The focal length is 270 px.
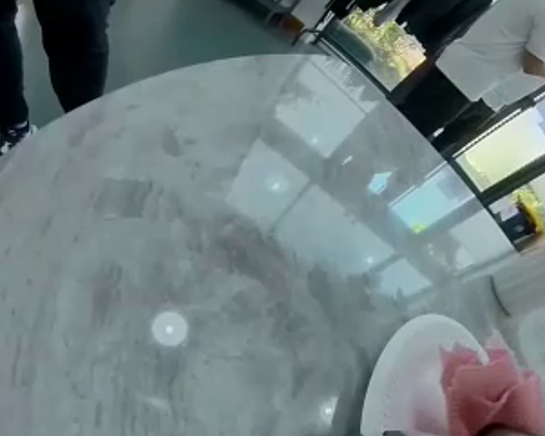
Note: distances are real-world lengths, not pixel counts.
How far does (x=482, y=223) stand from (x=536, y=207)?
3.35 metres

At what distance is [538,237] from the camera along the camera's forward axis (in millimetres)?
2135

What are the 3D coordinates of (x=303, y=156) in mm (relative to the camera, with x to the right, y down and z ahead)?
(18, -39, 177)

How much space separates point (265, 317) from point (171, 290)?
3.6 centimetres

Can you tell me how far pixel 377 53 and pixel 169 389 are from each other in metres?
3.46

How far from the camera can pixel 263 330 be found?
0.330 feet

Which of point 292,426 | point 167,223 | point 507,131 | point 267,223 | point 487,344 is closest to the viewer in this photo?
point 292,426

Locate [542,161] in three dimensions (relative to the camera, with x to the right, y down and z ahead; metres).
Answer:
(2.774, -0.856, 2.111)

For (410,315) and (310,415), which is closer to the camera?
(310,415)

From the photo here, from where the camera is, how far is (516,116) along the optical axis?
2.12m

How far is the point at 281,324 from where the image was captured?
10.5cm

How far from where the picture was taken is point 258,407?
0.08 m

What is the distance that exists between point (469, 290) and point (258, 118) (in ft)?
0.72

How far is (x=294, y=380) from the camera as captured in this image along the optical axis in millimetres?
92

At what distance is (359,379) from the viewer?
0.10 metres

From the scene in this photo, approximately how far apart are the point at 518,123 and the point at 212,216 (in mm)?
3357

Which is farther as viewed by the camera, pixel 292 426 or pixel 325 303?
pixel 325 303

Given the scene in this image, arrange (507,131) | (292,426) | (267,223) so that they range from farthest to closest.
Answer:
(507,131) → (267,223) → (292,426)

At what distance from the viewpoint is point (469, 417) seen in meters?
0.07

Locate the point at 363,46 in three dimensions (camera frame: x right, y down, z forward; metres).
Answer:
(0.796, -1.846, 2.712)

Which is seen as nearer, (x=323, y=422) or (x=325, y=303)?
(x=323, y=422)

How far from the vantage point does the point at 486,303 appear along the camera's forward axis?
0.20 metres

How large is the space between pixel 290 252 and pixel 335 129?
5.24 inches
